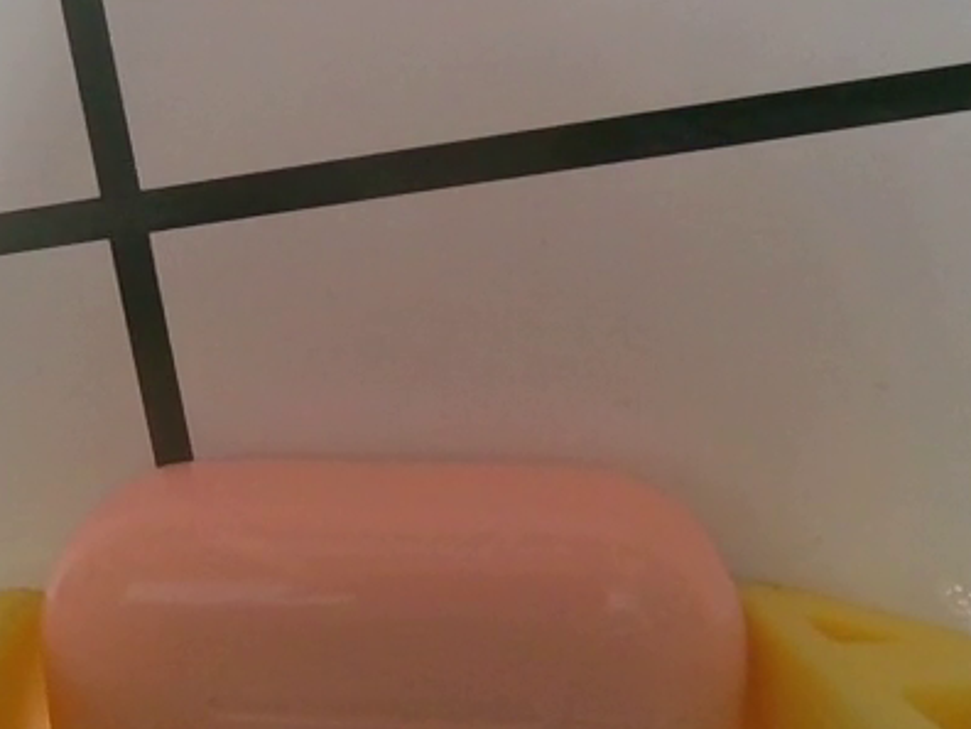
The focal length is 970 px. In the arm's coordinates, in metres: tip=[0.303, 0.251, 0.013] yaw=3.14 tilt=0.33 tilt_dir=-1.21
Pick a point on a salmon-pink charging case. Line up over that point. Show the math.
Salmon-pink charging case: pixel (307, 659)
Going straight down, the gripper lands at: (381, 635)
Gap right in the picture: about -0.004 m
Gap up in the picture: about 0.008 m, after correcting for the viewing angle (in raw pixels, the point is below the landing spot)
Picture right, in the arm's axes = (cos(yaw), sin(yaw)) = (cos(3.14), sin(3.14)) = (-1.000, 0.002)
Picture up, in the arm's axes = (-sin(yaw), cos(yaw)) = (-0.002, -1.000)
Move = gap right * picture right + gap up * picture up = -0.004 * (-1.000, 0.002) + 0.008 * (-0.002, -1.000) = (0.004, -0.008) m
New position = tip + move = (0.303, 0.251) + (0.004, -0.008) = (0.307, 0.243) m
Distance to move = sqrt(0.004^2 + (-0.008)^2) = 0.009 m
Lined up already (within 0.02 m)? 0.009 < 0.02, so yes
